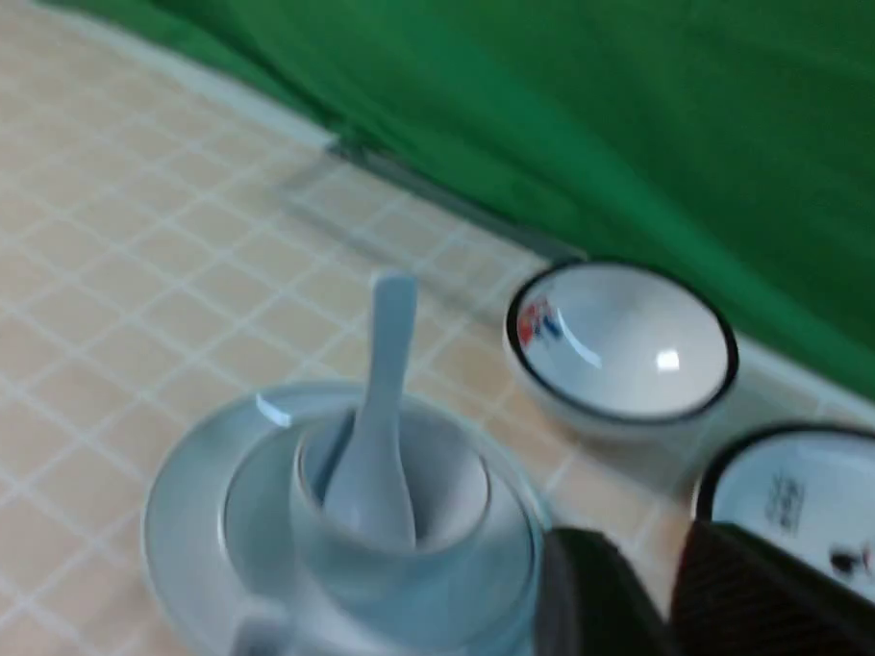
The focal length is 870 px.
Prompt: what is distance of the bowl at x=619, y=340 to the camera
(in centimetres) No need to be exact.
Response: Roughly 47 cm.

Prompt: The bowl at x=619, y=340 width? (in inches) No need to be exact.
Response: Roughly 5 in.

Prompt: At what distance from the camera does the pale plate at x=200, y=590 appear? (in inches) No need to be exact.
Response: Roughly 14 in.

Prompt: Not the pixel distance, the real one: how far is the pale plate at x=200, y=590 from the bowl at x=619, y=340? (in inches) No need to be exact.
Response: Roughly 10 in.

